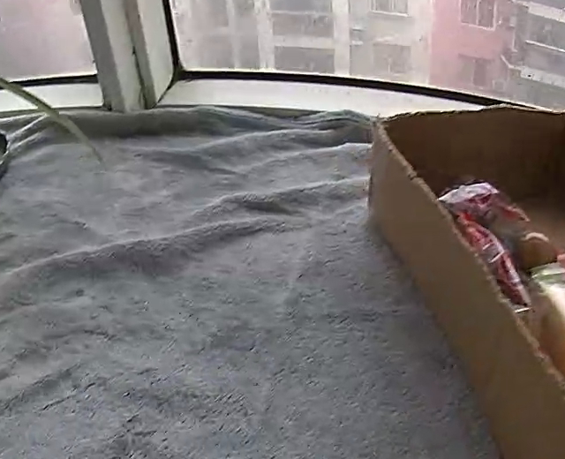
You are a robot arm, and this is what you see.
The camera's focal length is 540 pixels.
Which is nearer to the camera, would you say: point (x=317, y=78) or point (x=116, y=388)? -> Point (x=116, y=388)
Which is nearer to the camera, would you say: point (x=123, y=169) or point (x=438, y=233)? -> Point (x=438, y=233)
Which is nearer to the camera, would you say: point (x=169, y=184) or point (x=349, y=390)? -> Point (x=349, y=390)
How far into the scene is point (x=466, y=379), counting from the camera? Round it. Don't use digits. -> Twenty-four centimetres
